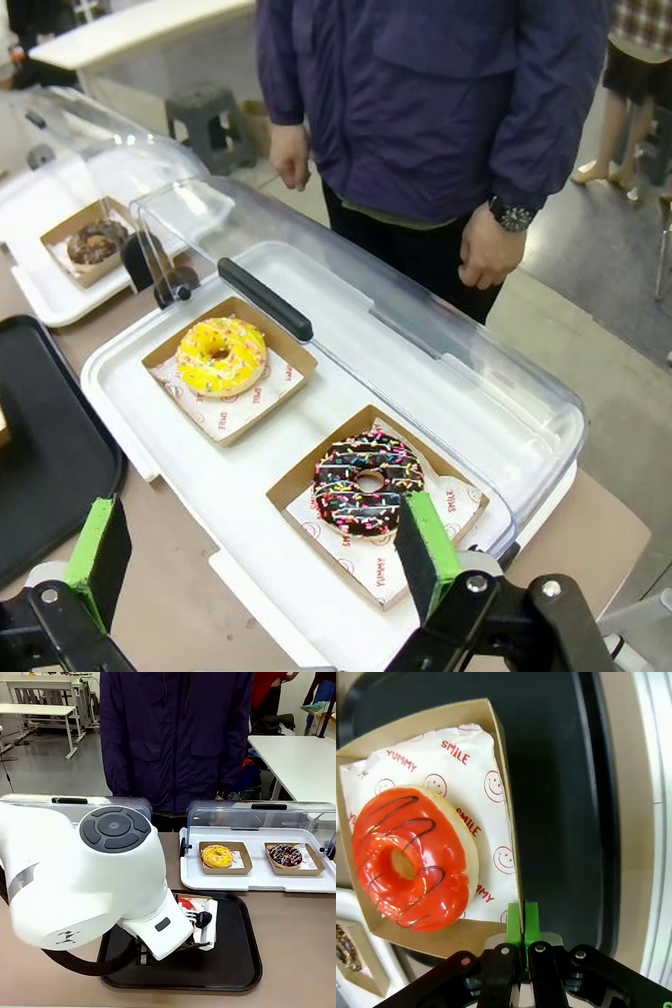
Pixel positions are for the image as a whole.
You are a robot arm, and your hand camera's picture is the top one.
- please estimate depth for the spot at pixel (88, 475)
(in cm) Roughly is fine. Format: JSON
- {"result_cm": 46}
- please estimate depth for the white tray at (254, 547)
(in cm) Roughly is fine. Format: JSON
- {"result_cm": 41}
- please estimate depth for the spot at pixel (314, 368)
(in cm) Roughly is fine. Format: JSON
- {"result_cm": 50}
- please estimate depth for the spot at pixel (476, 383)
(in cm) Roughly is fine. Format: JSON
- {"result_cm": 49}
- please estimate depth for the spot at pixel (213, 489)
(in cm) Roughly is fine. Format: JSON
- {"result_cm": 45}
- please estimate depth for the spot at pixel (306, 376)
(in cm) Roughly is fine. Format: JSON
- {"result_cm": 51}
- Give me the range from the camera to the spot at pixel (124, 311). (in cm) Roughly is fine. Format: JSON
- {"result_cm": 60}
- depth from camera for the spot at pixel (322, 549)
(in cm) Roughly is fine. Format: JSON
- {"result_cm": 39}
